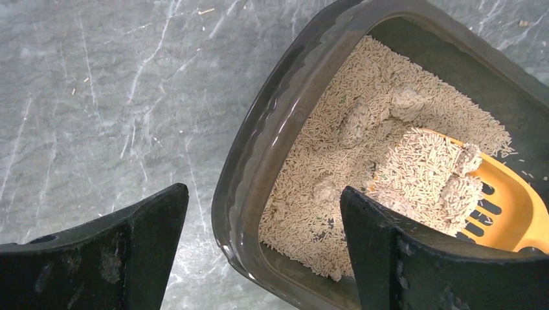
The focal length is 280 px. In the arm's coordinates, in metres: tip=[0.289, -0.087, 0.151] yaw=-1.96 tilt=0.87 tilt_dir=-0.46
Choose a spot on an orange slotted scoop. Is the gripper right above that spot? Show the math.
Orange slotted scoop: at (517, 230)
Where the gripper would land: (260, 183)
Gap right in the picture: about 0.184 m
Gap up in the picture: about -0.035 m
Picture right, in the arm's axes = (cos(yaw), sin(yaw)) = (cos(-1.96), sin(-1.96)) = (-0.379, -0.925)
Picture up, in the arm's axes = (-sin(yaw), cos(yaw)) = (0.925, -0.379)
Move = gap right * picture right + gap up * picture up = 0.184 * (-0.379, -0.925) + (-0.035) * (0.925, -0.379) = (-0.102, -0.157) m
New position = tip + move = (0.289, -0.087) + (-0.102, -0.157) = (0.187, -0.244) m
Distance to move = sqrt((-0.102)^2 + (-0.157)^2) = 0.187 m
Lined up (within 0.02 m)? 0.187 >= 0.02, so no
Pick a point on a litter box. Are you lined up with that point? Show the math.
Litter box: at (408, 25)
Where the gripper would land: (260, 183)
Gap right in the picture: about 0.104 m
Gap up in the picture: about 0.111 m
Picture right, in the arm's axes = (cos(yaw), sin(yaw)) = (cos(-1.96), sin(-1.96)) = (-0.379, -0.925)
Picture up, in the arm's axes = (-sin(yaw), cos(yaw)) = (0.925, -0.379)
Move = gap right * picture right + gap up * picture up = 0.104 * (-0.379, -0.925) + 0.111 * (0.925, -0.379) = (0.063, -0.138) m
New position = tip + move = (0.289, -0.087) + (0.063, -0.138) = (0.352, -0.225) m
Distance to move = sqrt(0.063^2 + (-0.138)^2) = 0.152 m
Lined up (within 0.02 m)? 0.152 >= 0.02, so no
